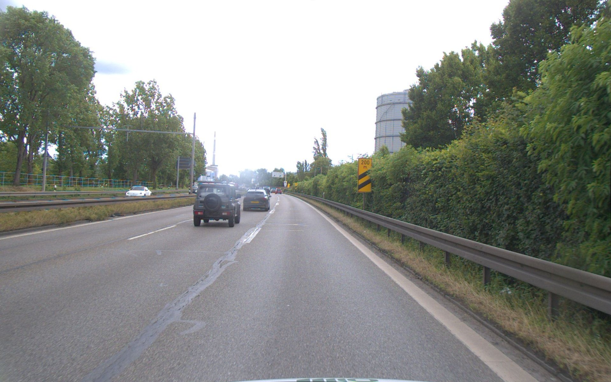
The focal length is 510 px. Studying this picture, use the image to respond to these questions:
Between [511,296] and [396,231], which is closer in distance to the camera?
[511,296]

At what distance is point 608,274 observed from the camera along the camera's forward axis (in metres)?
4.97

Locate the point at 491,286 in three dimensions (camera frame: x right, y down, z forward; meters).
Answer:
(2.65, 1.37, 7.50)

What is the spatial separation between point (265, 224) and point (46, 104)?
1337 inches

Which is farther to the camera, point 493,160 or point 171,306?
point 493,160

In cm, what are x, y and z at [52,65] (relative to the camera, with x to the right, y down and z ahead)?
(-2273, -1026, 4534)

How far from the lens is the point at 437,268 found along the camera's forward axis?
9.40 metres

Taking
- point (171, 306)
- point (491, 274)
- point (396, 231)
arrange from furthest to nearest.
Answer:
1. point (396, 231)
2. point (491, 274)
3. point (171, 306)

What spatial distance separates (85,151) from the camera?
72.1 metres

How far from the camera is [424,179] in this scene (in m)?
14.7

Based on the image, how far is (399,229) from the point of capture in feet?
45.6

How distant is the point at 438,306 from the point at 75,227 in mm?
15849

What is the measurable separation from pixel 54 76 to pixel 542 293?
159 ft

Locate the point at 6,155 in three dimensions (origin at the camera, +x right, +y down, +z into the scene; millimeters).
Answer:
(-35748, -3651, 60352)

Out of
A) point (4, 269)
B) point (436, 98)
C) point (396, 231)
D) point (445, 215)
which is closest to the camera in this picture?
point (4, 269)

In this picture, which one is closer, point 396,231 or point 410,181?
point 396,231

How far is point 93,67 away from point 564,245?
154ft

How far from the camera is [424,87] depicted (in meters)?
31.0

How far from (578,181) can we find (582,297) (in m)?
1.46

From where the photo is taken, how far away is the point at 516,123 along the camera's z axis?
8.01 meters

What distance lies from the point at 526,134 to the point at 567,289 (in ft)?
7.02

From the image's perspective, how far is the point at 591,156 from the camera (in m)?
5.51

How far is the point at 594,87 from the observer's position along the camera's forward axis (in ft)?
16.7
